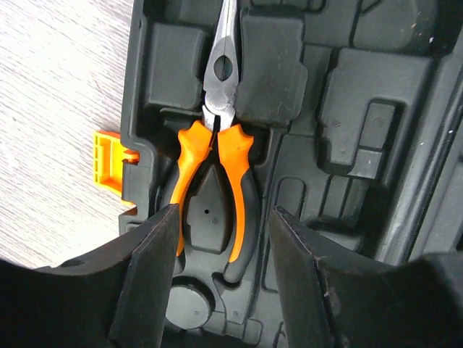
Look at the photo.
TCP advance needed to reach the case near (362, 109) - 27 mm
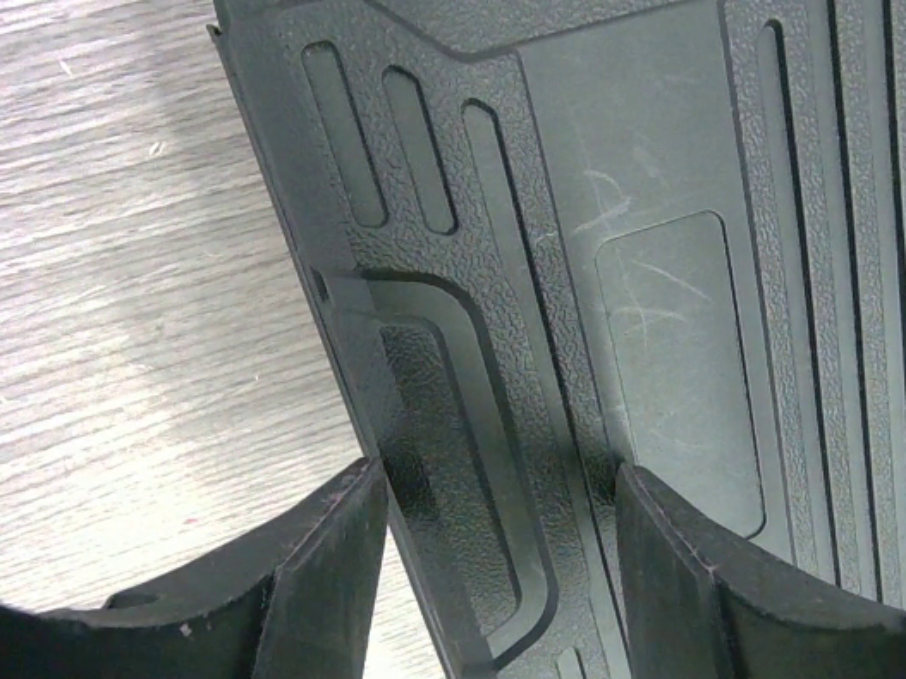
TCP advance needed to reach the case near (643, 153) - 37 mm
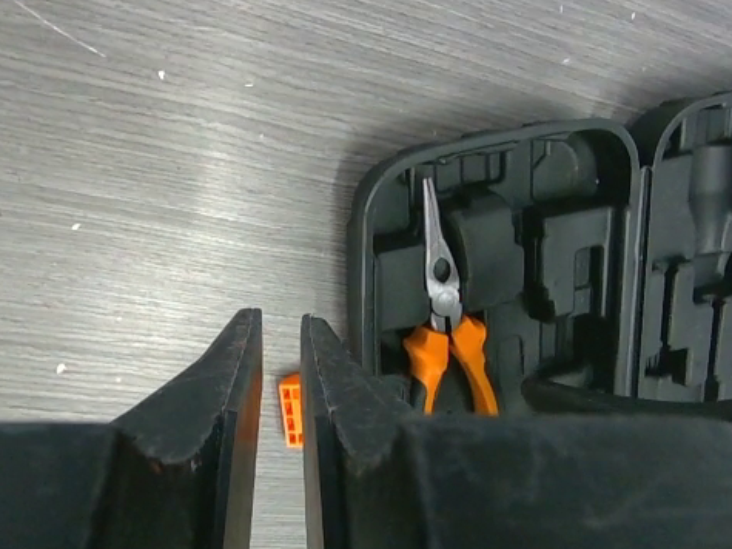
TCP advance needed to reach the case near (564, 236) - 111 mm
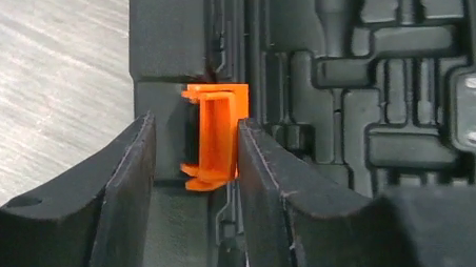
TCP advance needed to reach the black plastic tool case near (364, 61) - 102 mm
